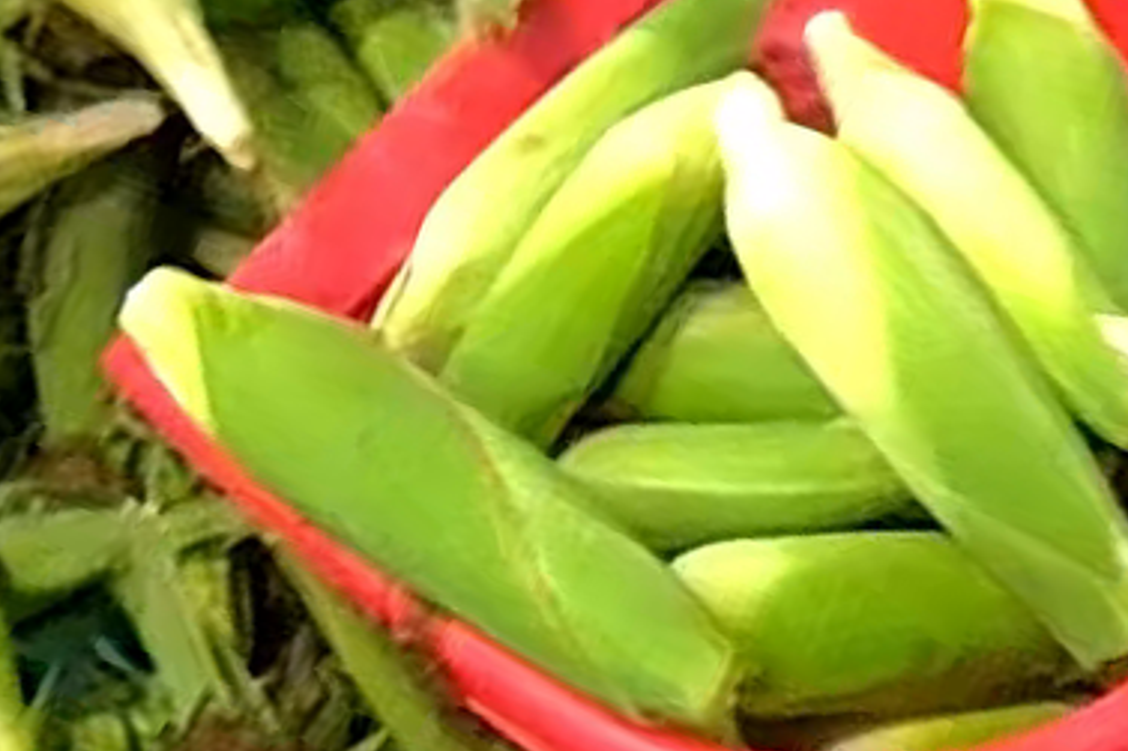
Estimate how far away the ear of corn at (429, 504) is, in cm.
60.8
